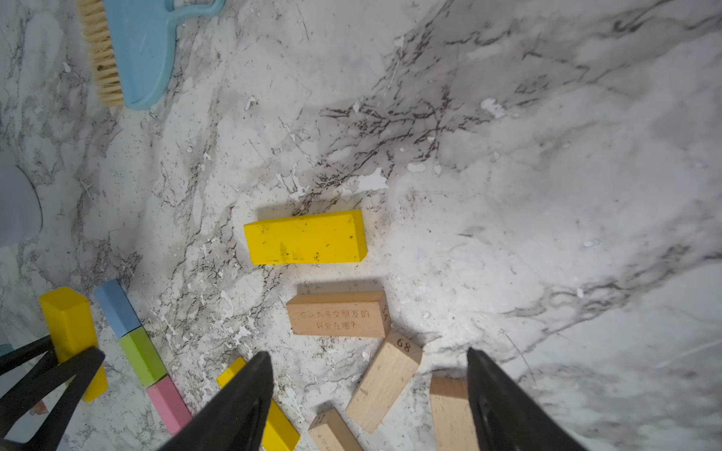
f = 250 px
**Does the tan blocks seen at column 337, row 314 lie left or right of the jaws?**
From what I can see, left.

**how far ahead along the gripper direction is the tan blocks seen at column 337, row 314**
0.068m from the fingertips.

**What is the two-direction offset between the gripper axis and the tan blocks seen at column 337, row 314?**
It's 0.018m left and 0.043m down in the gripper's frame.

